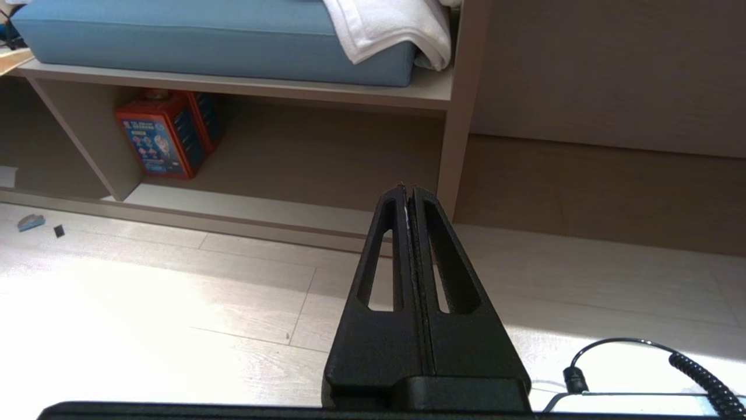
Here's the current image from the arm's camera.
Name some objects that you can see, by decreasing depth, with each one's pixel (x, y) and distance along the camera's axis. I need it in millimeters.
wooden shelf unit: [307, 163]; 1046 mm
red box: [203, 107]; 1027 mm
small blue gray object: [30, 221]; 1017 mm
red box: [163, 135]; 916 mm
blue cushion: [296, 39]; 601 mm

